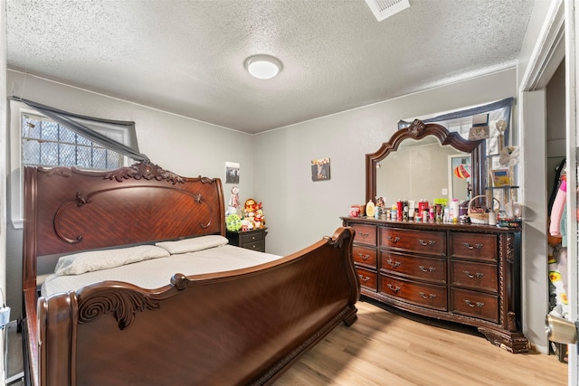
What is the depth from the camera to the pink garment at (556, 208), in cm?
163.9
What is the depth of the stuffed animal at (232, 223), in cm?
373.6
